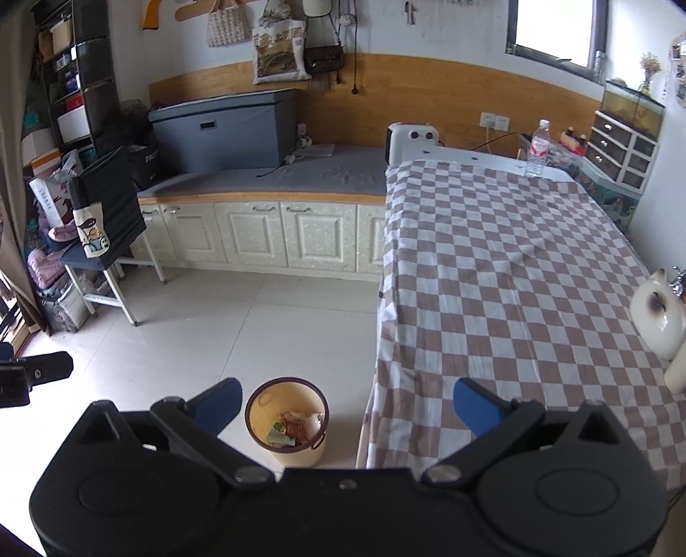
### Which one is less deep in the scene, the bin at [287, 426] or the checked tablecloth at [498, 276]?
That's the checked tablecloth.

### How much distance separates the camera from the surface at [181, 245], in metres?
I'd estimate 1.670 m.

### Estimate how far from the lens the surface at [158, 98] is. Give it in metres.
Maybe 1.632 m.

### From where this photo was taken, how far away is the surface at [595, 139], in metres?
The surface at [595, 139] sits about 1.155 m away.

